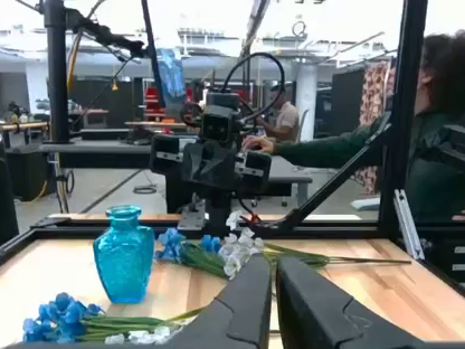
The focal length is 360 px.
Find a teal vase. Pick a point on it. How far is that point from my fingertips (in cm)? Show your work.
Where the fingertips would meet: pixel (273, 268), depth ~ 11.0 cm
Teal vase: pixel (123, 247), depth ~ 46.9 cm
Ahead = object depth - fingertip depth = 46.9 - 11.0 = 35.9 cm
Right of the fingertips ~ -16.1 cm
Down from the fingertips ~ 3.7 cm
Straight-line distance = sqrt(ahead**2 + right**2 + down**2) = sqrt(35.9**2 + (-16.1)**2 + 3.7**2) = 39.5 cm
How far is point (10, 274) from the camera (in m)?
0.56
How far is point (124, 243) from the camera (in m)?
0.47
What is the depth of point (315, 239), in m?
0.74
